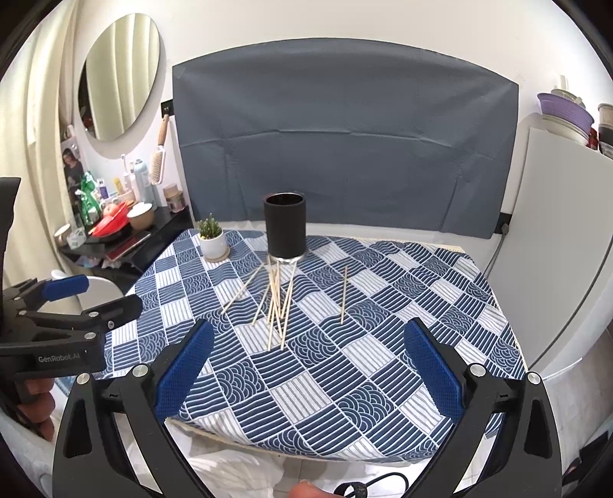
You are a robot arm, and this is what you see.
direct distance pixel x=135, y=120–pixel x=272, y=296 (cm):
83.1
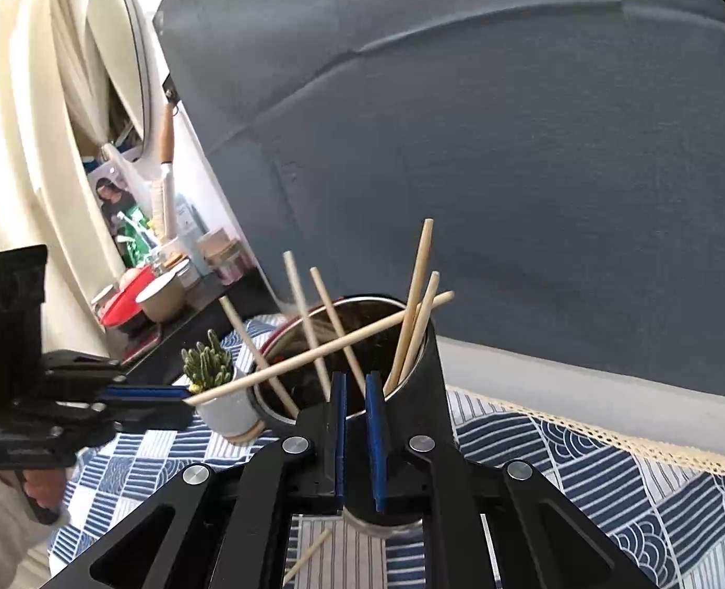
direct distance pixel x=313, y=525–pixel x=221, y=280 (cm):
46.5
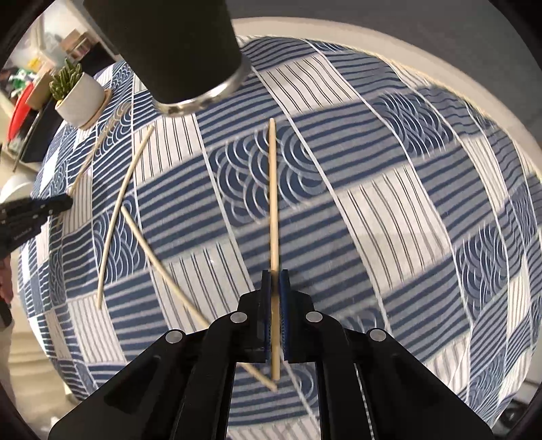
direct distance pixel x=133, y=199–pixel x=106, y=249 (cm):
5.4
